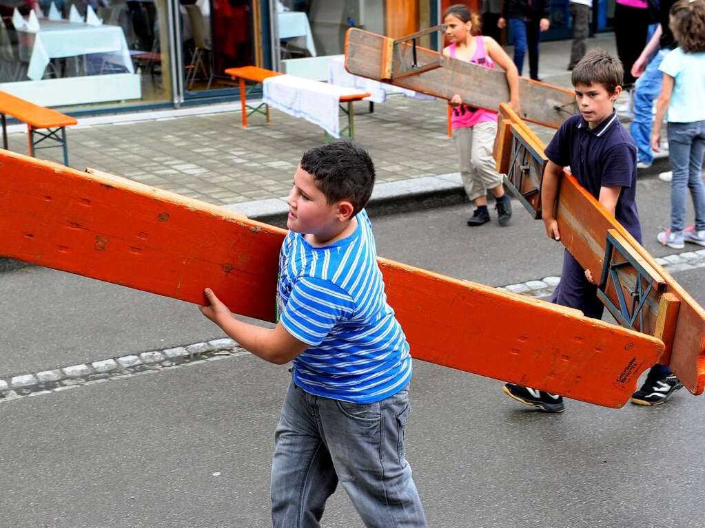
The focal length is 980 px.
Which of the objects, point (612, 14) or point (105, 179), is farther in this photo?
point (612, 14)

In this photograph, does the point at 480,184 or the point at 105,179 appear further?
the point at 480,184

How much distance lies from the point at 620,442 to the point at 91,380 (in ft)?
9.05

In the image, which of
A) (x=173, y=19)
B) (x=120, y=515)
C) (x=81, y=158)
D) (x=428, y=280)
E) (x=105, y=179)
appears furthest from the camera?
(x=173, y=19)

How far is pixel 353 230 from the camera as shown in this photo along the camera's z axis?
2.75 m

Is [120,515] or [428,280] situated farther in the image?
[120,515]

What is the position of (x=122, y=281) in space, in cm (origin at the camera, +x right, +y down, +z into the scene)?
(-64, 5, 270)

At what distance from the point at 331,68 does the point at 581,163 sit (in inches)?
326

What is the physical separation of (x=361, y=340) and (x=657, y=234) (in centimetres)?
574

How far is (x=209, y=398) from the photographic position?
199 inches

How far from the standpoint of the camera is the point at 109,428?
4695 millimetres

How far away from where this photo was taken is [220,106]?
1326 centimetres

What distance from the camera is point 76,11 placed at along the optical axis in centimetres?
1238

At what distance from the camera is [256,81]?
500 inches

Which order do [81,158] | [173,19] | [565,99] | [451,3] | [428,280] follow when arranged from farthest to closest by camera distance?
[451,3], [173,19], [81,158], [565,99], [428,280]

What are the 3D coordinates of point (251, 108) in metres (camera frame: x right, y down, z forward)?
(-1.32, -2.04, 12.77)

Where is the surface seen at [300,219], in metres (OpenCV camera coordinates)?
(-0.14, -0.12, 2.63)

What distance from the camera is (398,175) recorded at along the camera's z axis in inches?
371

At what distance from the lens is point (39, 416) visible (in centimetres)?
482

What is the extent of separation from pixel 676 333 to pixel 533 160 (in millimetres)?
1578

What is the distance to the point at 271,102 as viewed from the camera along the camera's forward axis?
1145 centimetres

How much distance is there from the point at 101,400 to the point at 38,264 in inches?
100

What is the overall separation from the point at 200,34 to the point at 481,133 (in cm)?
633
